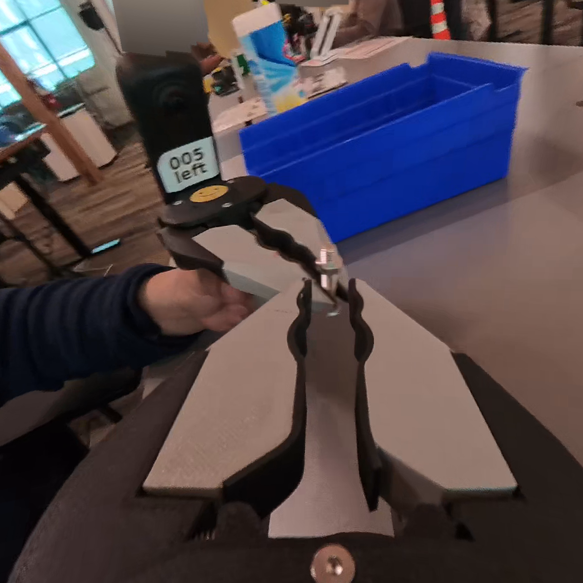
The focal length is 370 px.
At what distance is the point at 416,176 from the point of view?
371 millimetres

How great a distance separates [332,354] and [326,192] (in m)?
0.168

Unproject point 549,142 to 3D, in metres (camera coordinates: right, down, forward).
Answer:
(0.303, -0.174, 0.410)

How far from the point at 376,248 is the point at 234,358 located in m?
0.306

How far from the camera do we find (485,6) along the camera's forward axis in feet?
11.389

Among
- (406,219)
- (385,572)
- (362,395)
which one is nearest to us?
(385,572)

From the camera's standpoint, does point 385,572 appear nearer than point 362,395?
Yes

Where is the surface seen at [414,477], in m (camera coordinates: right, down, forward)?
(0.022, 0.033, 0.061)

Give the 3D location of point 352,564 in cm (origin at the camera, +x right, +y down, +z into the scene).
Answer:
(0.9, 3.8, 4.7)

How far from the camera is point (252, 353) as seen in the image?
0.095m

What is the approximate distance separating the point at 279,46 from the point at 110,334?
0.593m

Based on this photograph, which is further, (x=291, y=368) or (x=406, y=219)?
(x=406, y=219)

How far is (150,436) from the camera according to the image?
74mm

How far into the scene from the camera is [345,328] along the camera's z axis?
0.302m

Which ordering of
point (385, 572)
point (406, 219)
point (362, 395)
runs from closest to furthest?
1. point (385, 572)
2. point (362, 395)
3. point (406, 219)

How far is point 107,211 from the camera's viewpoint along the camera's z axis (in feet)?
12.891

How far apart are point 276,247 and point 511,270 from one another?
0.197m

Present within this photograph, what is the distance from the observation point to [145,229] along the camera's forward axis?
3099mm

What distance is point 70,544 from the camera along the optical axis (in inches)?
2.25

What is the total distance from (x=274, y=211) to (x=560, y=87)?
0.557 meters

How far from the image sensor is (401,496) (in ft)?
0.214

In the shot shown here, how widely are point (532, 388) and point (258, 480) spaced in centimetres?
20.5
